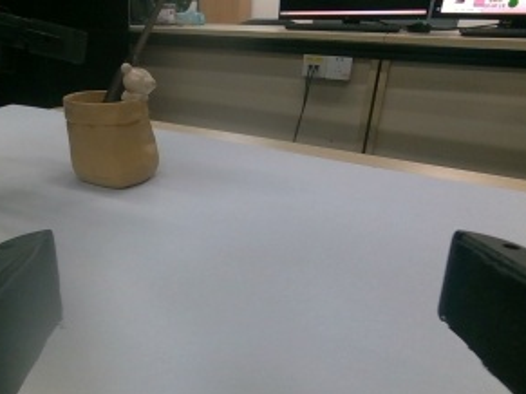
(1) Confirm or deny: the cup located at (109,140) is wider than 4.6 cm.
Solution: yep
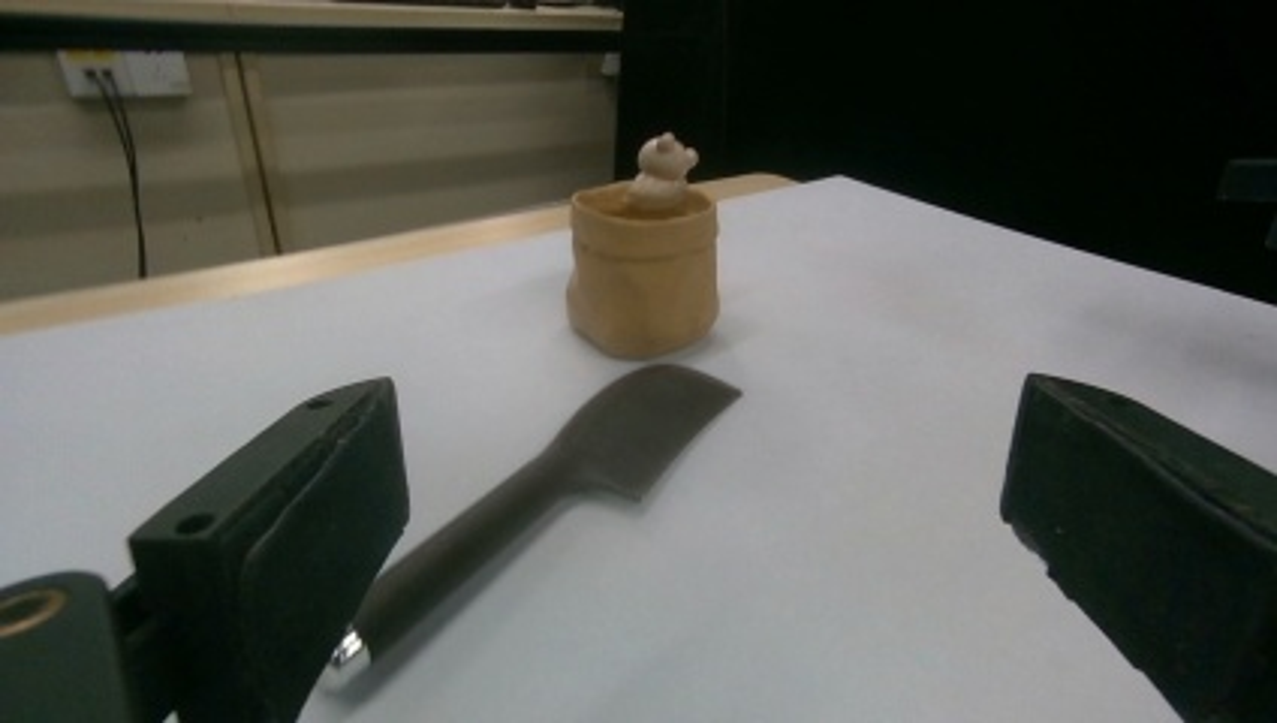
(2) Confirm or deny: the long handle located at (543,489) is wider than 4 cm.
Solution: nope
